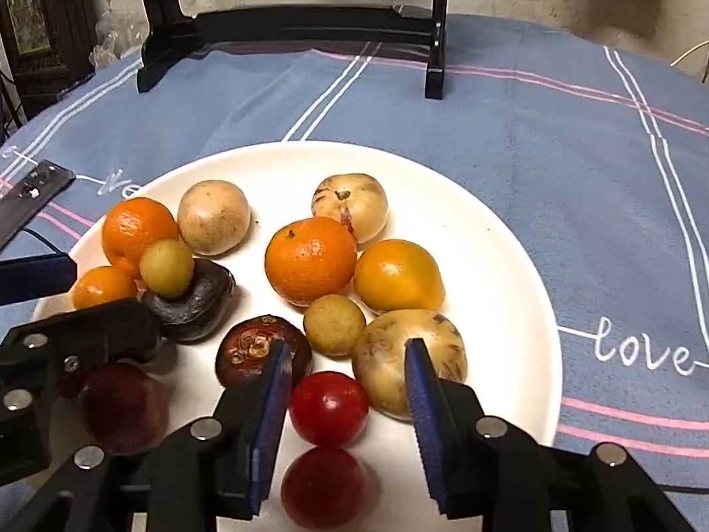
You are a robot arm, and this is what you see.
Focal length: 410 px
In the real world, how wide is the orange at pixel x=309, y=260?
To grasp the orange at pixel x=309, y=260, the gripper must open about 0.043 meters.
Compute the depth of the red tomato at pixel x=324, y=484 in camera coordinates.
Along the camera's viewing axis, the red tomato at pixel x=324, y=484 is 0.118 meters out.
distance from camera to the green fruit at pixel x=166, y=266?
The green fruit at pixel x=166, y=266 has a depth from the camera of 0.168 meters.
